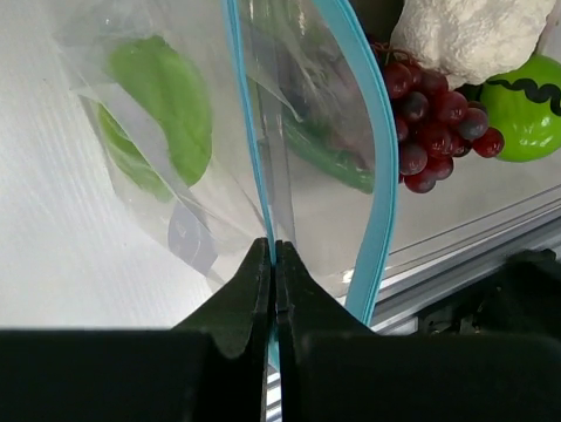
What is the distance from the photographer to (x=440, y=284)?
19.37 inches

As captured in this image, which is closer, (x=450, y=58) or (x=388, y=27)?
(x=450, y=58)

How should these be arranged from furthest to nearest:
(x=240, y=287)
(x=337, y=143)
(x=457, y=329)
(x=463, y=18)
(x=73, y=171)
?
1. (x=457, y=329)
2. (x=337, y=143)
3. (x=73, y=171)
4. (x=463, y=18)
5. (x=240, y=287)

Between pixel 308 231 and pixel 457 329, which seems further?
pixel 457 329

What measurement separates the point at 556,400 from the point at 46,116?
28.2cm

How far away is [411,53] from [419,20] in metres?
0.020

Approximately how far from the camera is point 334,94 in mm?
278

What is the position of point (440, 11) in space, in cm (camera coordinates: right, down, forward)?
(9.2, -11.5, 25.6)

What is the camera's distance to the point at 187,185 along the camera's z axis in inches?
11.34

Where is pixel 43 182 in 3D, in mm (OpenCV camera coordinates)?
(-143, -17, 274)

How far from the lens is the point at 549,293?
11.7 centimetres

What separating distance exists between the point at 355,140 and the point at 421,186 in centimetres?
5.2

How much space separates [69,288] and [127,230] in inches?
2.21

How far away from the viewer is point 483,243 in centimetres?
49.4

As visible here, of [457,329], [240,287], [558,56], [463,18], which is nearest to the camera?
[240,287]

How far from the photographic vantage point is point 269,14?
0.252m

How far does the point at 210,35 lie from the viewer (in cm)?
25.5

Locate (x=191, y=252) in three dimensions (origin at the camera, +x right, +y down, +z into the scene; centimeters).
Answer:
(-6.4, 3.0, 33.2)

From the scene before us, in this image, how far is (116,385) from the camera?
0.031 m

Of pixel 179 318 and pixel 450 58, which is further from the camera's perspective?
pixel 179 318

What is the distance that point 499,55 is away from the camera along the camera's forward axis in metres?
0.271

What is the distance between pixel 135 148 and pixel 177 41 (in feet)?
0.218

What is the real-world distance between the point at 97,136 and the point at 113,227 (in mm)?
65
